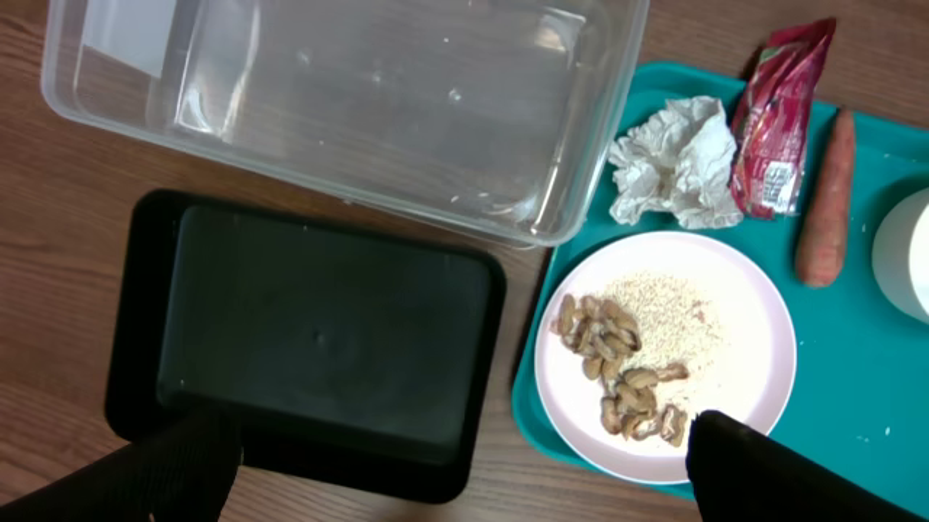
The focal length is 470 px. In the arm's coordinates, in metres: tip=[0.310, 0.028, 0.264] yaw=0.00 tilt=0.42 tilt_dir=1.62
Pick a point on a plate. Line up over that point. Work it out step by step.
Plate: pixel (688, 255)
Spot straight below the gripper: (472, 293)
Error right in the picture ≈ 0.158 m
Error up in the picture ≈ 0.032 m
Picture right, in the arm's axes = (cos(yaw), sin(yaw)) = (cos(0.00), sin(0.00)) = (1.000, 0.000)
Picture up, in the arm's axes = (-sin(yaw), cos(yaw)) = (0.000, 1.000)
Move = error right × picture right + error up × picture up = 0.158 × (1.000, 0.000) + 0.032 × (0.000, 1.000) = (0.158, 0.032) m
New position = tip + move = (0.310, 0.028) + (0.158, 0.032) = (0.468, 0.060) m
Distance to move = √(0.158² + 0.032²) = 0.161 m
Lined up to begin with (within 0.02 m)? 0.161 ≥ 0.02, so no
